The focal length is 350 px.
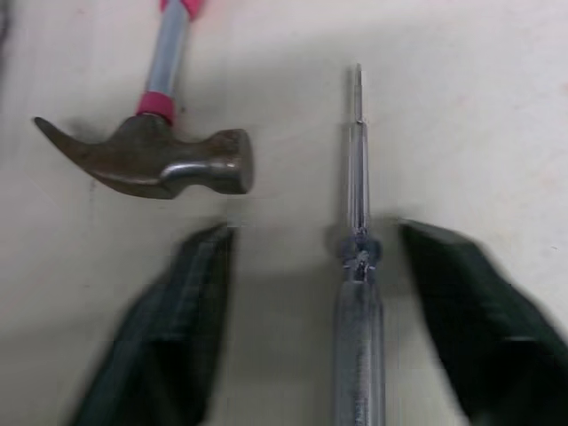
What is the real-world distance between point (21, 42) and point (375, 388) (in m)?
0.184

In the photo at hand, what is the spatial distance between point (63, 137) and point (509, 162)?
143 millimetres

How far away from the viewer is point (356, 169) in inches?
4.32

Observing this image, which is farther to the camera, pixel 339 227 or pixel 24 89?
pixel 24 89

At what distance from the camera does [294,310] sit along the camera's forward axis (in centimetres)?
9.5

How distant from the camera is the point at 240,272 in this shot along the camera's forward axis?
102 mm

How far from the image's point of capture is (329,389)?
0.284ft

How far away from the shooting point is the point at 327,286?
98mm

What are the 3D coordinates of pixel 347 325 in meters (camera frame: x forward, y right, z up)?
(0.090, 0.017, -0.030)

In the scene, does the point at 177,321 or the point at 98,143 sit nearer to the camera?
the point at 177,321

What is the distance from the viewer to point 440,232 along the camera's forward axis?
0.292 feet

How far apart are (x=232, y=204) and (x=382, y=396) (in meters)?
0.068

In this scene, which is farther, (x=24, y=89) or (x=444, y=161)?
(x=24, y=89)

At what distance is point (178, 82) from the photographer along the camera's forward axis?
128mm

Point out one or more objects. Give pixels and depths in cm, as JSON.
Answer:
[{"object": "slim screwdriver", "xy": [354, 160], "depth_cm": 11.1}, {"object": "hammer", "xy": [154, 160], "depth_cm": 10.7}]

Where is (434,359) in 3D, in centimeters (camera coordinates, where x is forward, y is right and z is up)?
(8.5, 3.8, -3.7)

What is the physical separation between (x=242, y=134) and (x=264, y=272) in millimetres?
44

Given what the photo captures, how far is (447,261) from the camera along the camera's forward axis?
0.251ft
